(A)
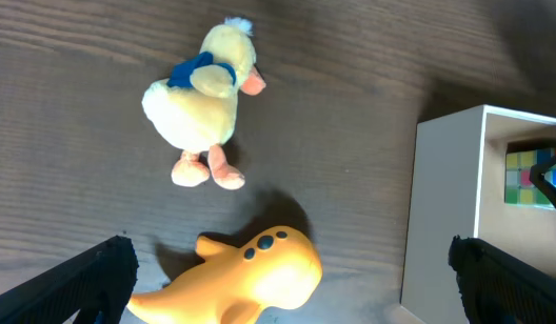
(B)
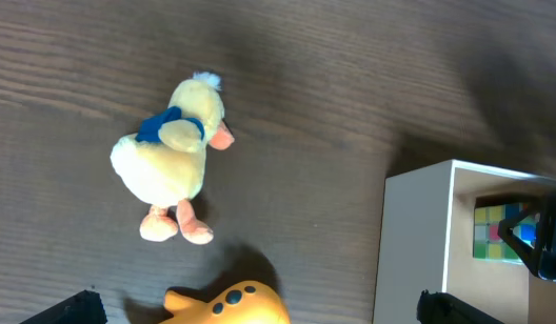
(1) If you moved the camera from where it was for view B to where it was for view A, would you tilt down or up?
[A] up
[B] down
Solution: [B]
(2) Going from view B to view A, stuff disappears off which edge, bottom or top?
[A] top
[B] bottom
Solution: [A]
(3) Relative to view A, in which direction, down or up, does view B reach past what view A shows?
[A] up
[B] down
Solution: [A]
